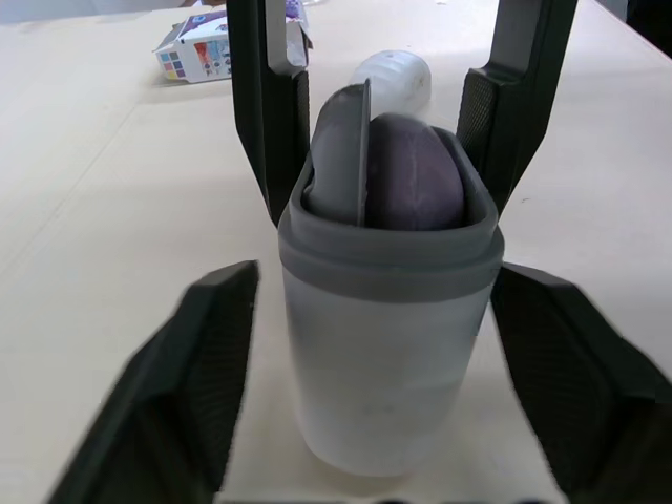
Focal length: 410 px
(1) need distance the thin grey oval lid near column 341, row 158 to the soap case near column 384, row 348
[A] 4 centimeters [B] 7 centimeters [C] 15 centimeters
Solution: A
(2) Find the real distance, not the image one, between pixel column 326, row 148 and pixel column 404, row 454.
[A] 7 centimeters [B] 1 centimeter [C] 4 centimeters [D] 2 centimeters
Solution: A
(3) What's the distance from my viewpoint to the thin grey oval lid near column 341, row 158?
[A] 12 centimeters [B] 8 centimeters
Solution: B
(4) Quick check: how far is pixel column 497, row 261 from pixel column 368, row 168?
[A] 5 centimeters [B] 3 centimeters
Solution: B
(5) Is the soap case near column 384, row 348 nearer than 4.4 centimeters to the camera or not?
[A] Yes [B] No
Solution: B
